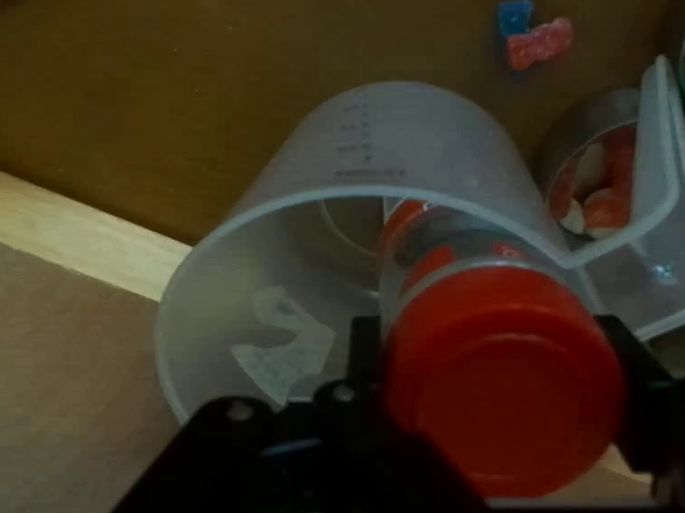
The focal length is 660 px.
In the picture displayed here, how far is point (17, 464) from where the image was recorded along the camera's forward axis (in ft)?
0.692

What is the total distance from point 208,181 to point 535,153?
5.72 inches

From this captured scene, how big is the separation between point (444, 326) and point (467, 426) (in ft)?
0.077

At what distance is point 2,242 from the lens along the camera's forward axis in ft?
0.896

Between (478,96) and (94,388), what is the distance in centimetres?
18.6

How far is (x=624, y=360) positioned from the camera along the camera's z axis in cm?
13.9

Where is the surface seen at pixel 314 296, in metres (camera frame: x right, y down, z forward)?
(-0.012, 0.017, 0.290)

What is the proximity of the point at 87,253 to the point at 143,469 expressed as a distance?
0.343 ft

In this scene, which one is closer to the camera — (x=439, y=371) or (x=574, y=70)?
(x=439, y=371)

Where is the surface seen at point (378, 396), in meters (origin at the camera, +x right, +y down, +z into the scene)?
(0.007, 0.027, 0.128)

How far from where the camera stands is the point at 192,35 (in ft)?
0.877

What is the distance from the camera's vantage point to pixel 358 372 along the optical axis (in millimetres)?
134

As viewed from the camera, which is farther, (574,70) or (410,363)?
(574,70)

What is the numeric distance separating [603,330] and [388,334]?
0.050 m

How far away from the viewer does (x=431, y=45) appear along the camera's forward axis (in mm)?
261

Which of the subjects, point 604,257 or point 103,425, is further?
point 103,425

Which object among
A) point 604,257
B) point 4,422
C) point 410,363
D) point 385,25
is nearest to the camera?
point 410,363

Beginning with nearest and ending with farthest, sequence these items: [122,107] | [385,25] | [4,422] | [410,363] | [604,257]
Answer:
[410,363] → [604,257] → [4,422] → [385,25] → [122,107]

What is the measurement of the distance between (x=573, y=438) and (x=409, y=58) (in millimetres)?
174

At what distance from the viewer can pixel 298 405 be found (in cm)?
12.6

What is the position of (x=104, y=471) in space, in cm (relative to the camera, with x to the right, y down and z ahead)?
(-7.8, 7.1, 22.0)

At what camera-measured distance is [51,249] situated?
28.1cm

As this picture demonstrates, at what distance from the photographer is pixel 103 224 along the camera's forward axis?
0.306m
